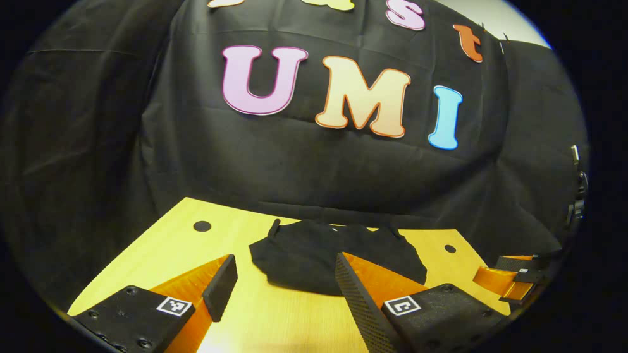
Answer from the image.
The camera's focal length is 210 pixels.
Next: the spot at (269,121) or the spot at (239,208), which is closer to the camera?
a. the spot at (269,121)
b. the spot at (239,208)
a. the spot at (269,121)

Which is the more distant of the spot at (269,182) and the spot at (325,61)?
a. the spot at (325,61)
b. the spot at (269,182)
b. the spot at (269,182)

how far away is the spot at (263,196) from the camera in this shot
a. 110.9 cm
b. 37.3 cm
c. 53.7 cm
d. 77.1 cm
d. 77.1 cm

